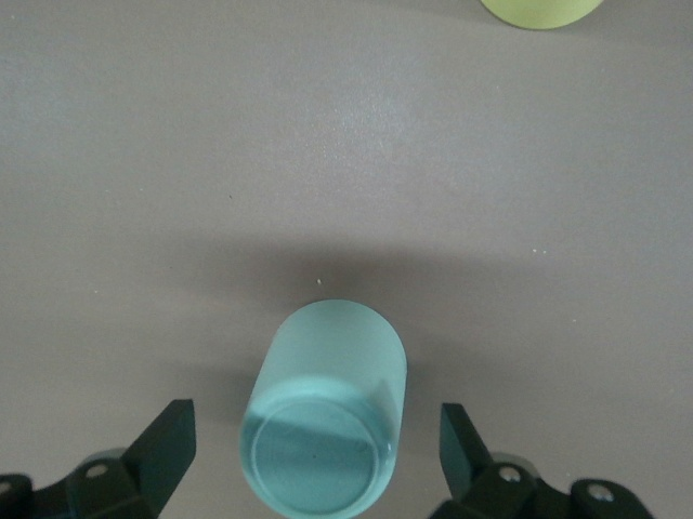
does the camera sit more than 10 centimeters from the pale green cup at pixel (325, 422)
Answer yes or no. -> Yes.
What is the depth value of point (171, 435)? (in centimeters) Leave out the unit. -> 13.0
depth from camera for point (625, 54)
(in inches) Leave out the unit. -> 7.7
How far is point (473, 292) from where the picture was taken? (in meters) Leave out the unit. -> 0.214
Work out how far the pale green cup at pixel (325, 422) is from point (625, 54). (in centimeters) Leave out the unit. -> 21.2
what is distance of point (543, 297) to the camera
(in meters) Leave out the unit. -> 0.213
